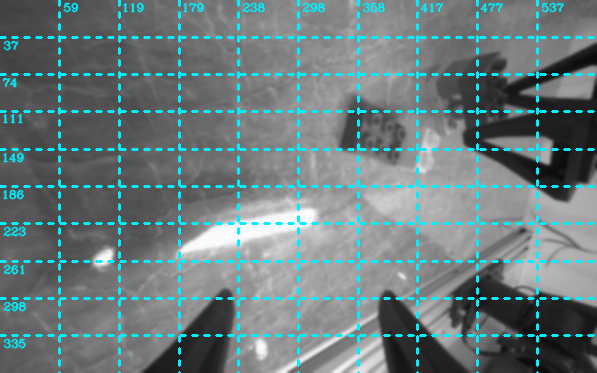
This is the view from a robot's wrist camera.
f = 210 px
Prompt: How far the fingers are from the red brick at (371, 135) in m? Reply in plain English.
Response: Distance from the fingertips to the red brick at (371, 135): 0.117 m.

